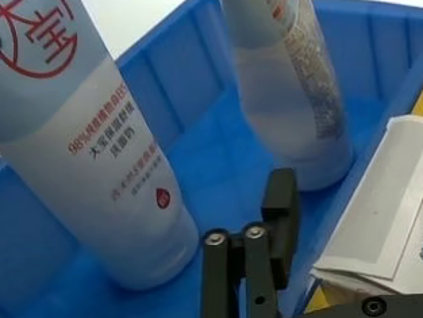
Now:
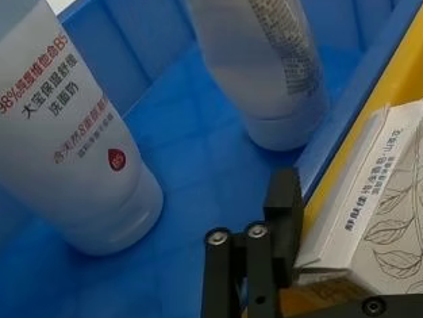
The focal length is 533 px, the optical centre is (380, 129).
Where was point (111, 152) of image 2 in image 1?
[158, 191]
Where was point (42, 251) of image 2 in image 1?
[85, 285]
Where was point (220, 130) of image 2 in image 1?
[250, 173]
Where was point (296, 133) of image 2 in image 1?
[322, 175]
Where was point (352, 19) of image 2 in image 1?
[371, 71]
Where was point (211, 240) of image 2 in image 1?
on the gripper
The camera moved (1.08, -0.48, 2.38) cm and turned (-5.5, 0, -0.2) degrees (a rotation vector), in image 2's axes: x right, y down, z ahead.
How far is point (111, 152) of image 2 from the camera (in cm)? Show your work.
In image 1: (158, 191)
Lens distortion: small
Without the rotation = (158, 191) rotated by (5.5, 0, 0.2) degrees = (159, 139)
Shift in x = 159 − 111 = 48 px
Pixels from centre = 159 − 380 = -221 px
Depth = (focal length × move right − pixels from centre × move ahead) / shift = (533 × 1.08 − (-221) × 2.38) / 48 = (575.64 − (-525.98)) / 48 = 1101.62 / 48 = 23.0 cm
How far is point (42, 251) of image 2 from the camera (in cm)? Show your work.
In image 1: (85, 285)
Lens distortion: too large to triangulate
Estimated depth ≈ 25.8 cm
